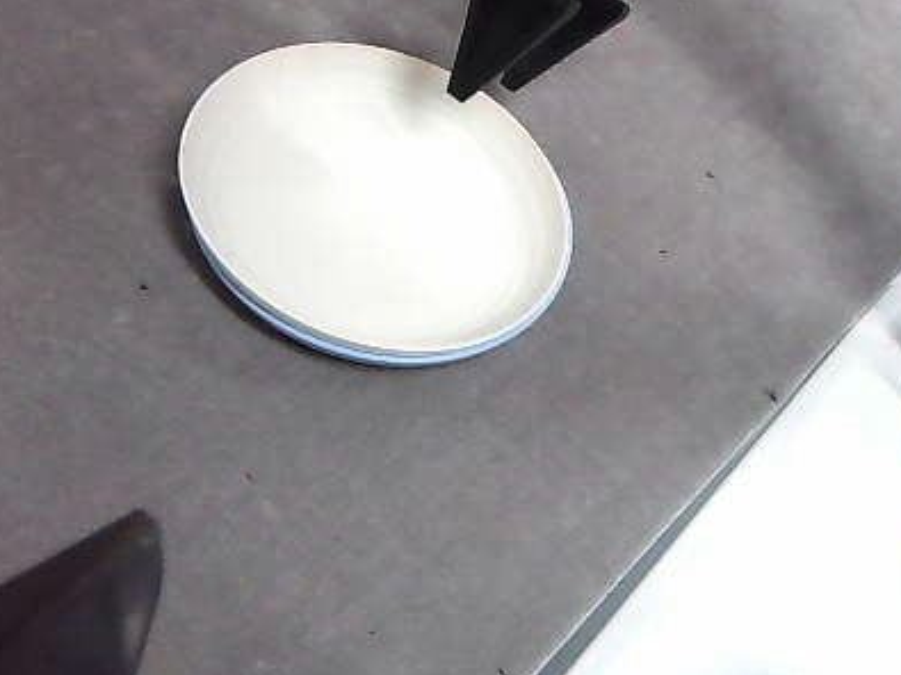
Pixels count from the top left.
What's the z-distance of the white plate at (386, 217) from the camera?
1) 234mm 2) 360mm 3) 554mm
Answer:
3
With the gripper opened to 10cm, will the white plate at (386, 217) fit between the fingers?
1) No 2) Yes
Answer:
1
